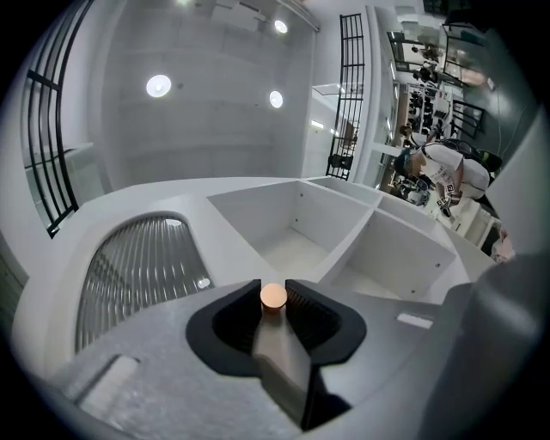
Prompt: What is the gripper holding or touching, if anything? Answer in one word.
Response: Knob

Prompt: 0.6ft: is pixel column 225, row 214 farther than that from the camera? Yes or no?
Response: yes

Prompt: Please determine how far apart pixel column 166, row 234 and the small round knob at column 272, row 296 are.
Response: 0.6ft or so.

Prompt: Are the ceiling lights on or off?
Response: The ceiling lights are on.

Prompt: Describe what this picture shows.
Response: A fisheye view from a gripper shows a small round copper-coloured knob between its black fingers, with white open compartments, a ribbed panel, black bars and a person in a busy room beyond.

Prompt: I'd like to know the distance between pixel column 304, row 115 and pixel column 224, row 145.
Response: Around 11.1ft.

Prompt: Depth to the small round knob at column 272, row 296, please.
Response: Maybe 0.3ft.

